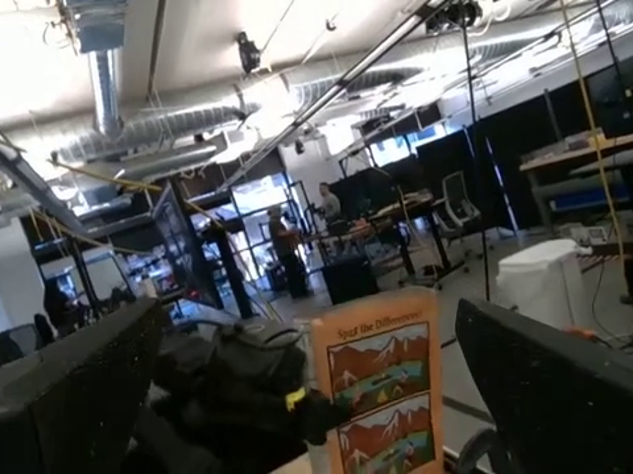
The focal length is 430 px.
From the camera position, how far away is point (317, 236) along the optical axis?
477.1 centimetres

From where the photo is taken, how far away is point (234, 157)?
4803 millimetres

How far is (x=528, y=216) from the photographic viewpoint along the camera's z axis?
14.905ft

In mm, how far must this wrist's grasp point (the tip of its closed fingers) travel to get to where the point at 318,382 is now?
396

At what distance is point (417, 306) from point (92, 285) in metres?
4.574

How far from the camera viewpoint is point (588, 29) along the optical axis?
4.658 meters

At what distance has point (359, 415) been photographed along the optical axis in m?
0.510

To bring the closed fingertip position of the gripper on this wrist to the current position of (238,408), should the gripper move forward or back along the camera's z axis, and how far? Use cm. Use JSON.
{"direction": "forward", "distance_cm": 37.5}

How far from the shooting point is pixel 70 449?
0.065 m

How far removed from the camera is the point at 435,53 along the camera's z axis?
4.962 metres

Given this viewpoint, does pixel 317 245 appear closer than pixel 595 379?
No

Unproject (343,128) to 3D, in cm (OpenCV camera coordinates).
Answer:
(29.5, -123.9, 495.4)

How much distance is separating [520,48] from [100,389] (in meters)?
5.632

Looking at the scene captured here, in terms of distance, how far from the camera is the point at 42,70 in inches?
111.25

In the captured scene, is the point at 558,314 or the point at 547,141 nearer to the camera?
the point at 558,314

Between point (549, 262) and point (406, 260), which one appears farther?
point (406, 260)

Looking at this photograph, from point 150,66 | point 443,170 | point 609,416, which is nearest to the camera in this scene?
point 609,416

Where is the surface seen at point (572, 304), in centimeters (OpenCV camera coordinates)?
(149.3, 39.9, 264.7)

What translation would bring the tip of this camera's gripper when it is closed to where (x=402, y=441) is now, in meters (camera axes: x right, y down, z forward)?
(0.108, 0.239, 0.440)

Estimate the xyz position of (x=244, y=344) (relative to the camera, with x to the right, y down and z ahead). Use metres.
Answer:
(-0.082, 0.121, 0.477)

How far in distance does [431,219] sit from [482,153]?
2.882 feet

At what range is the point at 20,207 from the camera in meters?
4.130

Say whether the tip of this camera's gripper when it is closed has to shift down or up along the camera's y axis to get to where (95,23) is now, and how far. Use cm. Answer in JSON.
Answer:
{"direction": "up", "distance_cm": 116.2}

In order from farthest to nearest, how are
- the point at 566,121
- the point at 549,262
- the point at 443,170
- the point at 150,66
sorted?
the point at 443,170, the point at 566,121, the point at 150,66, the point at 549,262

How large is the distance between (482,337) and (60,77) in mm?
3671

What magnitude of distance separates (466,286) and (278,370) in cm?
404.6

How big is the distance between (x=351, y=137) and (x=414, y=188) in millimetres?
917
